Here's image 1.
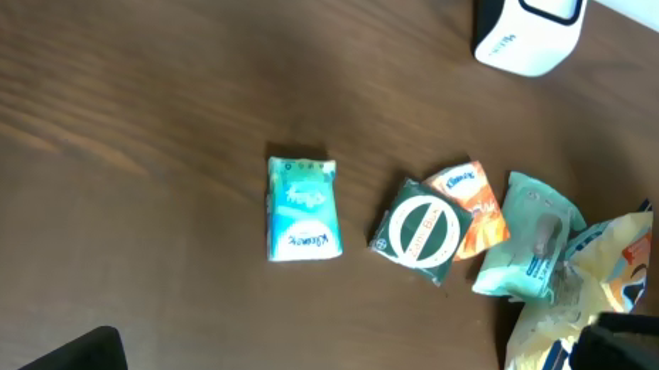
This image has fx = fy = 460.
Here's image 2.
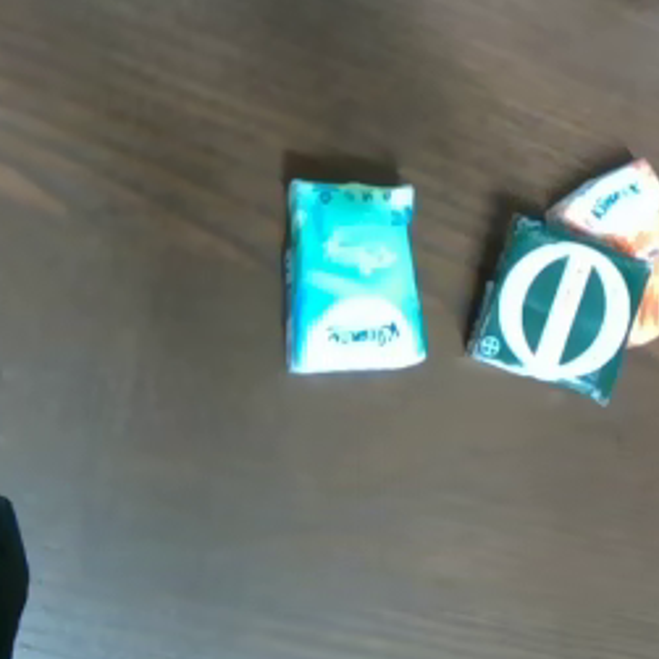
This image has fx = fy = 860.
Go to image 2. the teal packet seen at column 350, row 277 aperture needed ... 0.051 m.
